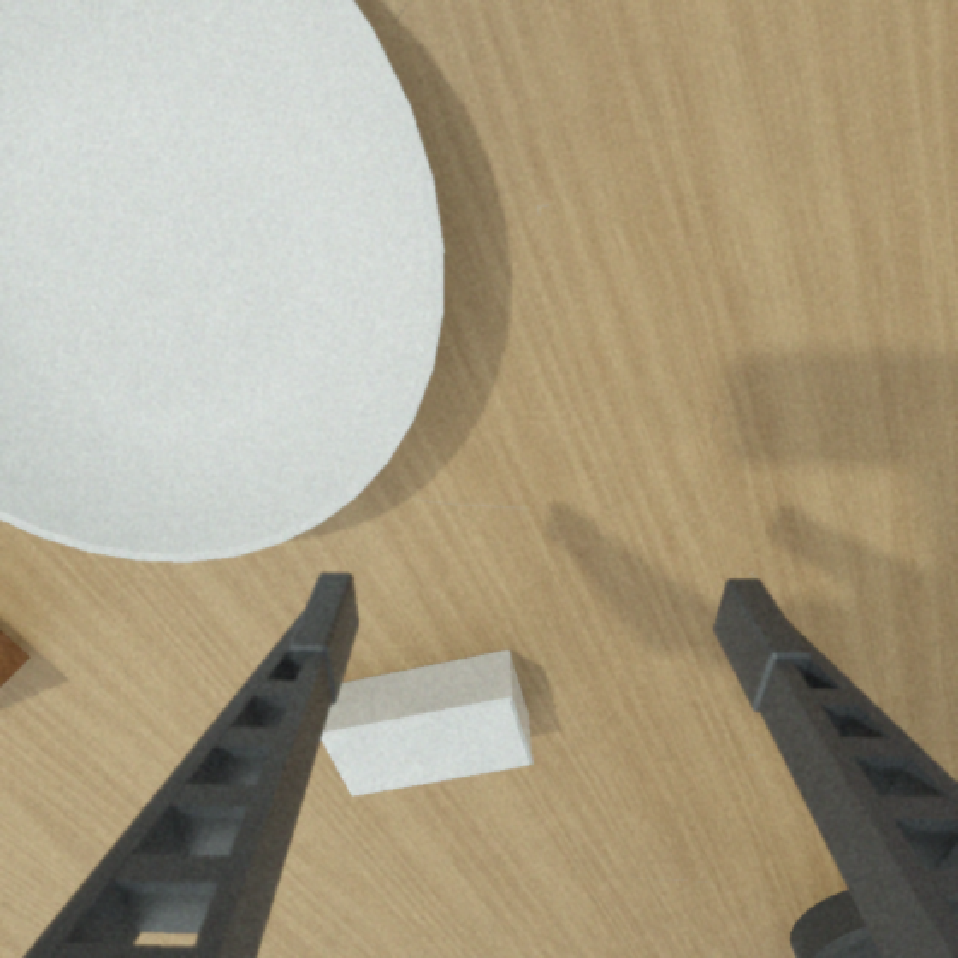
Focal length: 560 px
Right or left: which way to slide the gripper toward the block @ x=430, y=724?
left
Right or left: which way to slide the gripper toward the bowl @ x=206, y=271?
left
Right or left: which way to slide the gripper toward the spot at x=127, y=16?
left
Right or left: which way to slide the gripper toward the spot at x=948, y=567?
right
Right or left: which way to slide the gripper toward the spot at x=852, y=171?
right
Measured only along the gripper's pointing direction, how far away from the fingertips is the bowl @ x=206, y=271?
around 3.4 inches
